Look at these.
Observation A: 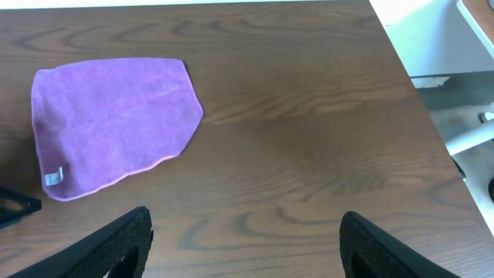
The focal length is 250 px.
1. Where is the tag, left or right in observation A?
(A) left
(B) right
(A) left
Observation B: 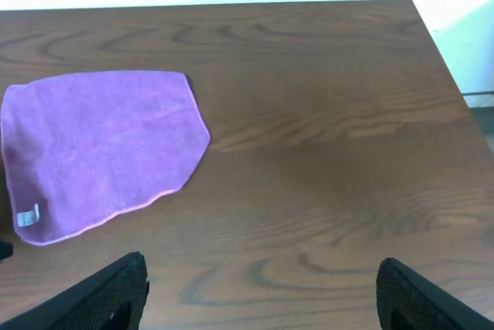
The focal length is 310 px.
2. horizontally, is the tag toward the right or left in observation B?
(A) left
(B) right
(A) left
